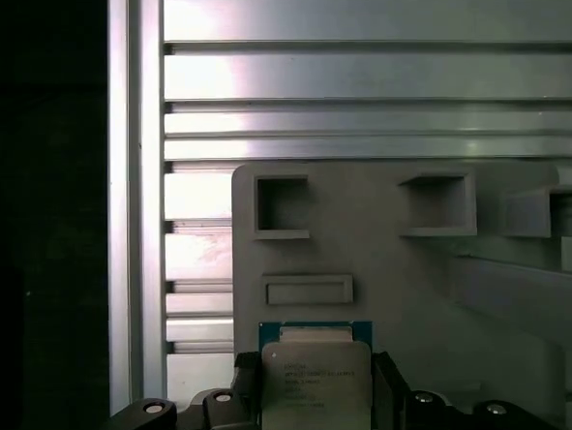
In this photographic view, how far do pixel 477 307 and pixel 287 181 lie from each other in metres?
0.132

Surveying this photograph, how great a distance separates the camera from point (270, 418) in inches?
5.76

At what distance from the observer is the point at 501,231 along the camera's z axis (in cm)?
25.1

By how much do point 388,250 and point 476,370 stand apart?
0.099 meters

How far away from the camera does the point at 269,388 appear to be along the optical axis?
147 mm

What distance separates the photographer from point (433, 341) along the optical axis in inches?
9.80

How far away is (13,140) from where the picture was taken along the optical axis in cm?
109.3

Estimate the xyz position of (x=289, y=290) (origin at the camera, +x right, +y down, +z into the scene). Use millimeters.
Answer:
(2, 46, 237)

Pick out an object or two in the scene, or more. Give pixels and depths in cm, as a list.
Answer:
- fixture [390, 261]: 25.0 cm
- cpu [315, 391]: 14.6 cm

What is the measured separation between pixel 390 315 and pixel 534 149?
15.1 cm

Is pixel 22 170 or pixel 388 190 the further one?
pixel 22 170

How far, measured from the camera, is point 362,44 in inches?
10.27

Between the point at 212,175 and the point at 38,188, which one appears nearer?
the point at 212,175

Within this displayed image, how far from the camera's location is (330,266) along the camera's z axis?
0.250 meters

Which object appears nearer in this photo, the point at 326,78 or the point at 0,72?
the point at 326,78

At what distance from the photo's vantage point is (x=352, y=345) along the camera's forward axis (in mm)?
148

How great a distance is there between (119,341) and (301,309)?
12.2 cm

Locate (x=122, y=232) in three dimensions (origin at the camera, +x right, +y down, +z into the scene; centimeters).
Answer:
(-10.8, 1.2, 25.5)
